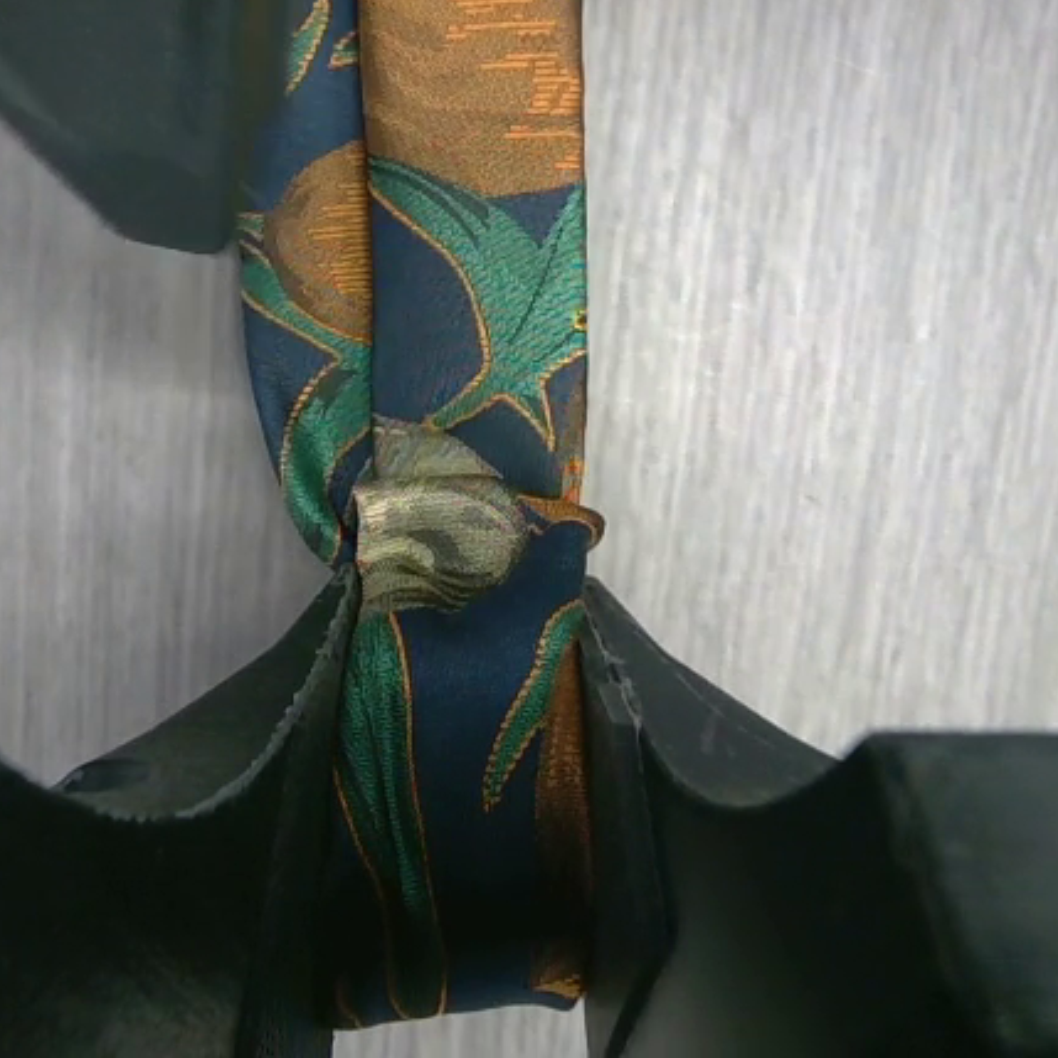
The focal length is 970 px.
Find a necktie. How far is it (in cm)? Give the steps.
Pixel: (410, 230)
Opposite edges: (273, 452), (581, 442)
Apparent size = sqrt((581 - 273)**2 + (452 - 442)**2) = 308 px
True size ~ 4.6 cm
Distance from the camera = focal length * true size / apparent size = 970 * 4.6 / 308 = 14.5 cm
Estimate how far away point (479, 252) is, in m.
0.139
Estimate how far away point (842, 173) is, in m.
0.149
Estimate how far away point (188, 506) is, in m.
0.151
